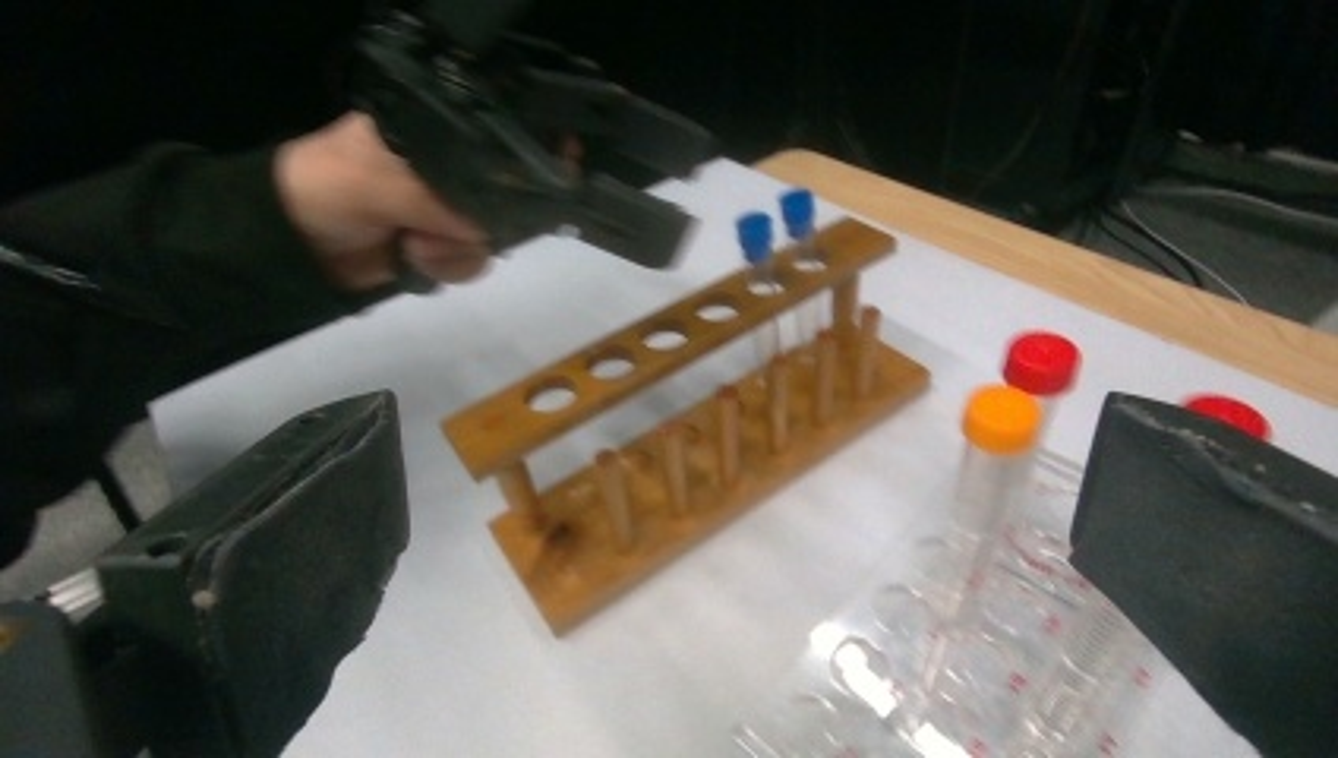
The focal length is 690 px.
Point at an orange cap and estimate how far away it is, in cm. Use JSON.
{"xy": [1001, 418], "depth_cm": 20.3}
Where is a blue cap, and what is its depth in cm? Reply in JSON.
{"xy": [755, 222], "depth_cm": 30.7}
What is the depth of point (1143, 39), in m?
1.422
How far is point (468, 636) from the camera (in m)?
0.303
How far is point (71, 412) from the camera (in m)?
0.288
